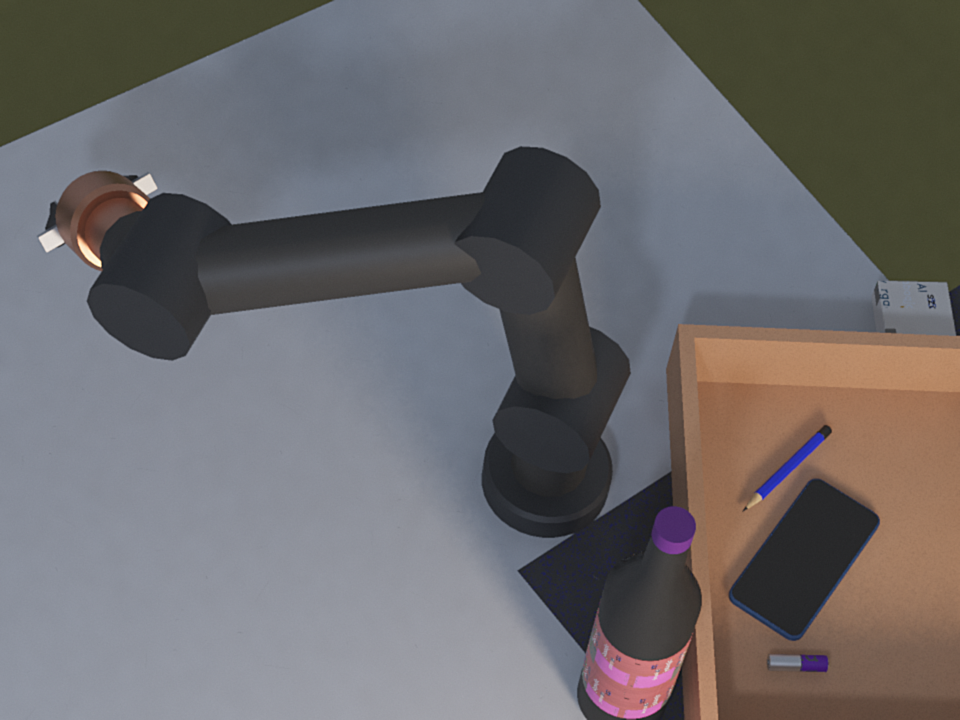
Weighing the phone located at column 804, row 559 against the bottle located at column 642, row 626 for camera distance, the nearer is the bottle.
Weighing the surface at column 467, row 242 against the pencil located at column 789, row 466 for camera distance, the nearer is the surface at column 467, row 242.
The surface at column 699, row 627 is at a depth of 176 cm.
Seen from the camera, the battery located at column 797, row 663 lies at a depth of 181 cm.
